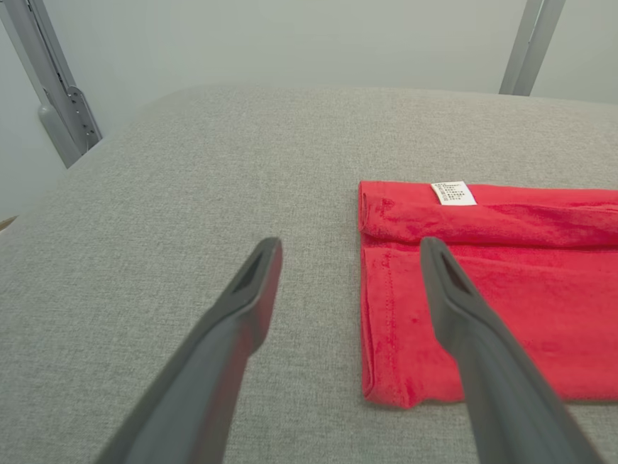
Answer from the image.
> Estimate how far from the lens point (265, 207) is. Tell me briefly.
The camera is separated from point (265, 207) by 26.4 centimetres.
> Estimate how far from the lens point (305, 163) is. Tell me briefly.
The camera is separated from point (305, 163) by 30.4 centimetres.
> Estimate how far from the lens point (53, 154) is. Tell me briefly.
The camera is separated from point (53, 154) by 75.1 centimetres.
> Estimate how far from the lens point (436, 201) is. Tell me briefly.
The camera is separated from point (436, 201) by 24.1 centimetres.
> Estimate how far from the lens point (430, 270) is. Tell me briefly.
The camera is separated from point (430, 270) by 9.0 centimetres.
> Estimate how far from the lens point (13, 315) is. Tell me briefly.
The camera is separated from point (13, 315) by 21.2 centimetres.
